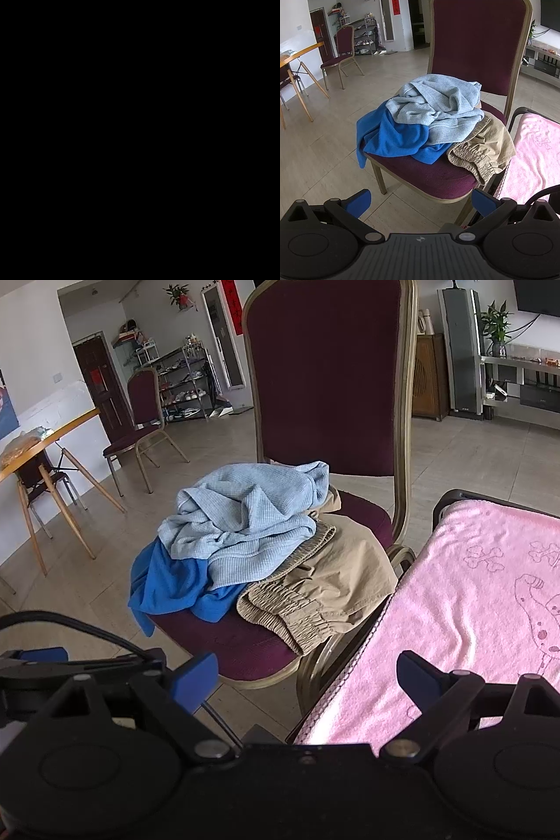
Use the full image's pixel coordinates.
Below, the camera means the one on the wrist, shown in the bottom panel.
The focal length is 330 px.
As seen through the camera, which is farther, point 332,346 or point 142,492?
point 142,492

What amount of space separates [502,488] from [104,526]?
236.0 centimetres

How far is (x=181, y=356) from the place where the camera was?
357.5 centimetres

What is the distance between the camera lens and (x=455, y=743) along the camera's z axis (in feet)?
0.16

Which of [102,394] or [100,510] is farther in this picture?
[102,394]

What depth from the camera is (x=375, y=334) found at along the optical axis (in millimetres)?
408

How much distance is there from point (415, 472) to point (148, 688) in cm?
158.1

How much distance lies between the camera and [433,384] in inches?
68.68

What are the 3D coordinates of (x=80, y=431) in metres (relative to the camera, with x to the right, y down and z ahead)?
(-2.106, -1.343, 2.698)

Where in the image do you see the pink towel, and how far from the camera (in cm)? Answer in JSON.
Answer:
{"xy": [521, 591], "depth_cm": 35.7}

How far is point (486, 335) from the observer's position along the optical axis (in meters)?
1.41

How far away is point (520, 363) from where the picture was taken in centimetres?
132.3

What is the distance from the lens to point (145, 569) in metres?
0.49

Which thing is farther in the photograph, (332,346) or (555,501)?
(555,501)

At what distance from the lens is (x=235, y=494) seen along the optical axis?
0.43 meters

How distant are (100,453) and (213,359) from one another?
5.843 feet

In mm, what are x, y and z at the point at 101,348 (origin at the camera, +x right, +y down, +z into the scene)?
(-2894, -3339, 3685)

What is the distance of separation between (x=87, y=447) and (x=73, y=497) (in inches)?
21.97
